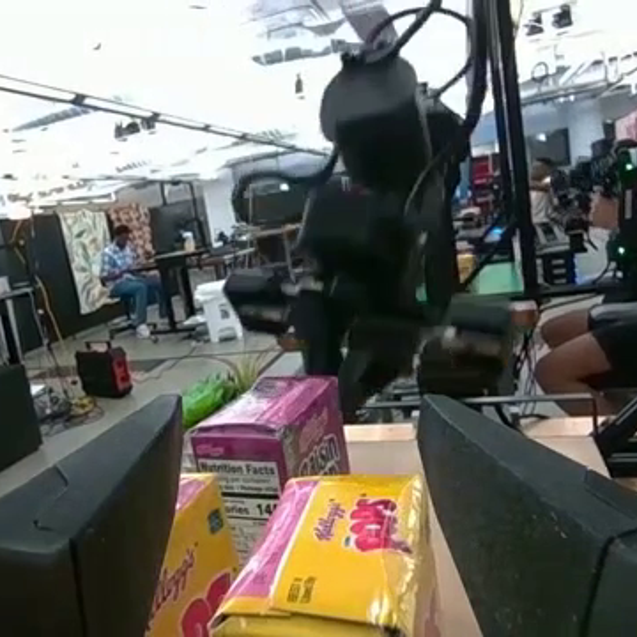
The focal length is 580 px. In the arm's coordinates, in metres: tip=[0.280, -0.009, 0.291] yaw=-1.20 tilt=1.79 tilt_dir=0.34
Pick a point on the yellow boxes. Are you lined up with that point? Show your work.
Yellow boxes: at (305, 567)
Spot straight below the gripper: (338, 616)
Gap right in the image ≈ -0.005 m
Gap up in the image ≈ 0.017 m
Image right, in the arm's axes = (cos(yaw), sin(yaw)) = (cos(-1.20), sin(-1.20)) = (0.362, -0.932)
Image up, in the arm's axes = (-sin(yaw), cos(yaw)) = (0.932, 0.362)
Move = gap right × image right + gap up × image up = -0.005 × (0.362, -0.932) + 0.017 × (0.932, 0.362) = (0.014, 0.011) m
New position = tip + move = (0.280, -0.009) + (0.014, 0.011) = (0.294, 0.002) m
Length of the move = √(0.014² + 0.011²) = 0.018 m
Lined up (within 0.02 m)? 0.018 < 0.02, so yes
